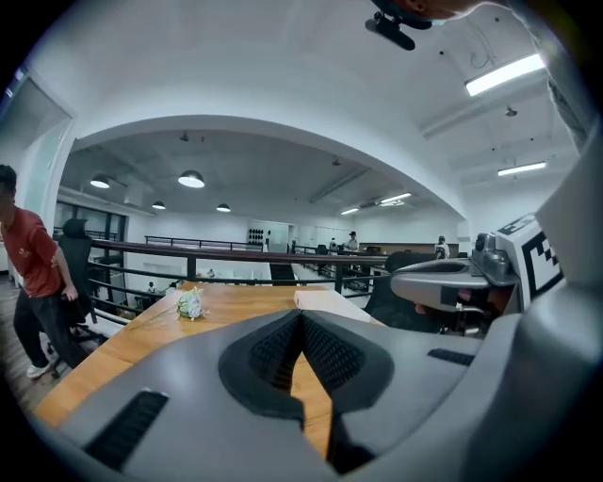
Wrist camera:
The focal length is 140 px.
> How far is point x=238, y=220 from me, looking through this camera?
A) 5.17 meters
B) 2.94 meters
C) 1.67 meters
A
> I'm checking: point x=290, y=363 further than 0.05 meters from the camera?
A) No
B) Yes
B
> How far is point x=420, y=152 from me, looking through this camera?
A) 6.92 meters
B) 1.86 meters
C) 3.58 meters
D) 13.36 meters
B
